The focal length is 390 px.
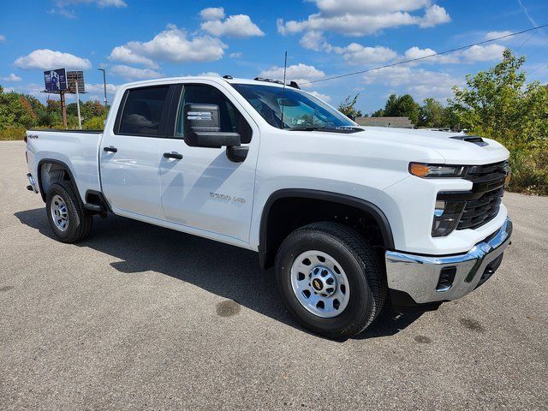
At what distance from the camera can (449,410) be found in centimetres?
226

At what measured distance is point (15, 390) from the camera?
237cm

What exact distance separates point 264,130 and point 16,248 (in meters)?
3.86

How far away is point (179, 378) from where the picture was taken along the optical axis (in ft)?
8.21

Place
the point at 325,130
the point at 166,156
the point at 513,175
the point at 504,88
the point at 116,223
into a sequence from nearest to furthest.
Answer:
the point at 325,130 < the point at 166,156 < the point at 116,223 < the point at 513,175 < the point at 504,88

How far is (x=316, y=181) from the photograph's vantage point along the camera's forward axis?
9.10 feet

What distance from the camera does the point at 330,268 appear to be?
2.89m

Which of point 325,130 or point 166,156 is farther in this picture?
point 166,156

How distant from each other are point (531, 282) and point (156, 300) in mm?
3801

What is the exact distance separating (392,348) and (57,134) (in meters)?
4.63

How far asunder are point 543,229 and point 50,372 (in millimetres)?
6821

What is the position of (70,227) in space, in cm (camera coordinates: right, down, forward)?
(-259, 28, 498)

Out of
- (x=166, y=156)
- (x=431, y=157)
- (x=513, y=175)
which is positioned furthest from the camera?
(x=513, y=175)

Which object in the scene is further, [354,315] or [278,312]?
[278,312]

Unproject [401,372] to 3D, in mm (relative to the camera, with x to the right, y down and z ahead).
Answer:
(846, 1108, 2604)

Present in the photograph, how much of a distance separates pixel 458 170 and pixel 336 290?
118 centimetres

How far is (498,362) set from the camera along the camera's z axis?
2.71m

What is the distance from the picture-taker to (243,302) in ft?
11.7

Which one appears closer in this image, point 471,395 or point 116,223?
point 471,395

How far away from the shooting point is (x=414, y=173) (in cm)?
243

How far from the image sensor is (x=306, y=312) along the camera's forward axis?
9.88 ft

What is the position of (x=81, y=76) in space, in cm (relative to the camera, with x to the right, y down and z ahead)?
(-3482, -2334, 7088)

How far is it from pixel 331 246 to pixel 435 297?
752mm
